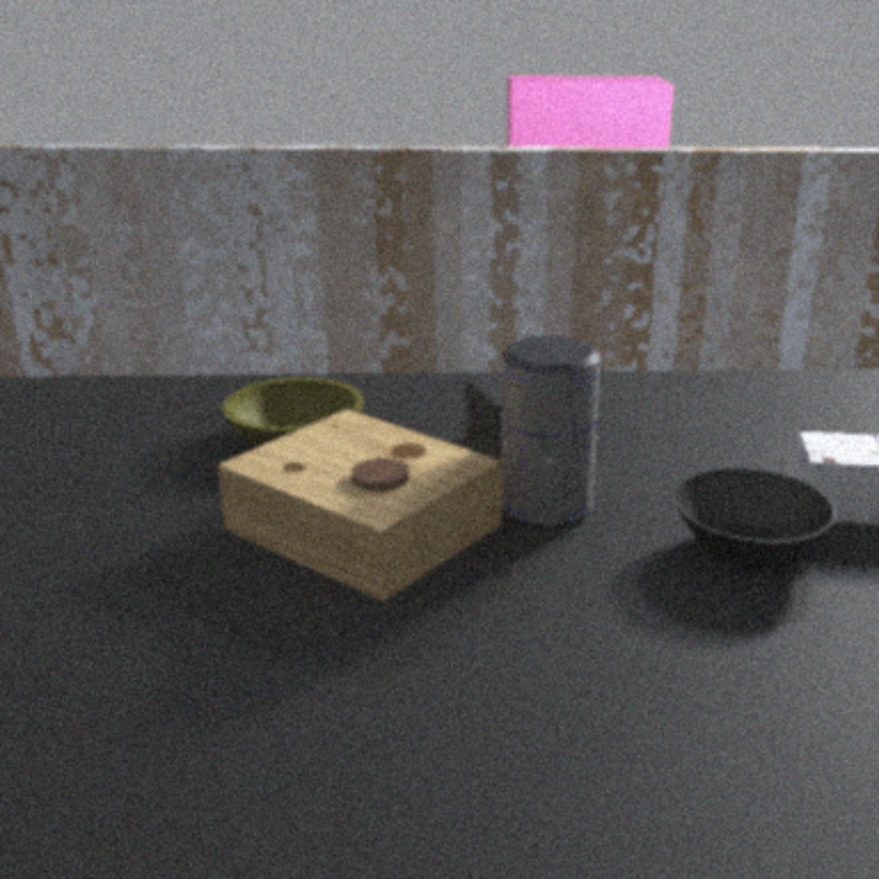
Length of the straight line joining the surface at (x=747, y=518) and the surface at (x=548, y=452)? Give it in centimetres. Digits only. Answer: 15
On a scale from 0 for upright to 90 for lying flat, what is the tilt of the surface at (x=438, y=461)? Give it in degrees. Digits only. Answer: 89
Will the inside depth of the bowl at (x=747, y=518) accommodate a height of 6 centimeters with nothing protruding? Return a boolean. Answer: false
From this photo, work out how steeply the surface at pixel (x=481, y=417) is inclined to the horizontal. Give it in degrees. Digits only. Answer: 90
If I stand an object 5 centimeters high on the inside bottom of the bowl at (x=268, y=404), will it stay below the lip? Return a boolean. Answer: false
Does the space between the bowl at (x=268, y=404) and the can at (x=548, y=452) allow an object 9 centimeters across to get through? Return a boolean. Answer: true
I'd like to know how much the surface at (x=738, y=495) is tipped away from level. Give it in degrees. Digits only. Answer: 55
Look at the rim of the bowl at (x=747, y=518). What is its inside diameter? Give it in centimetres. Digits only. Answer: 10
